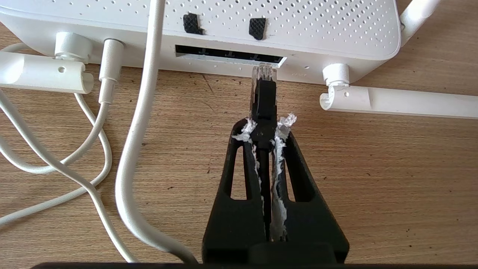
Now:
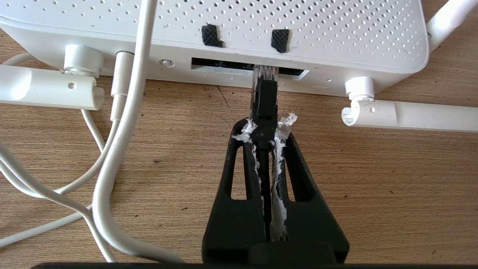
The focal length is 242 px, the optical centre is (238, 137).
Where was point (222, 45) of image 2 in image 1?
[202, 32]
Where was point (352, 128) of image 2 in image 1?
[331, 114]
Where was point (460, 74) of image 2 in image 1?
[436, 65]
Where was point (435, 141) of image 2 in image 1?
[411, 127]
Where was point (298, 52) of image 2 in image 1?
[275, 40]
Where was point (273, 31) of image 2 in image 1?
[251, 20]
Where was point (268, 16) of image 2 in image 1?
[246, 6]
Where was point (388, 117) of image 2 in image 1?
[362, 101]
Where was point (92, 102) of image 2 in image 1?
[81, 86]
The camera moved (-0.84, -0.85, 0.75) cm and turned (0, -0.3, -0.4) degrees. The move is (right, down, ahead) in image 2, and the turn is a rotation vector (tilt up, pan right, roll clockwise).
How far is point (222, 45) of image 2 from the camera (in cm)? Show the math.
Same point in image 1: (202, 32)
Lens distortion: small
Corrected for the turn = (202, 32) rotated by (0, 0.3, 0.4) degrees = (204, 32)
Shift in x = 204 - 222 = -18 px
Pixels from centre = 204 - 238 = -34 px
Depth = (focal length * move right - pixels from centre * move ahead) / shift = (242 * (-0.84) - (-34) * 0.75) / (-18) = (-203.28 - (-25.5)) / (-18) = -177.78 / (-18) = 9.9 cm
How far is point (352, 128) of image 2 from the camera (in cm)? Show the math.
Same point in image 1: (331, 114)
Lens distortion: small
Corrected for the turn = (331, 114) rotated by (0, 0.3, 0.4) degrees = (333, 115)
Shift in x = 333 - 352 = -19 px
Pixels from centre = 333 - 238 = 95 px
Depth = (focal length * move right - pixels from centre * move ahead) / shift = (242 * (-0.84) - 95 * 0.75) / (-19) = (-203.28 - 71.25) / (-19) = -274.53 / (-19) = 14.4 cm
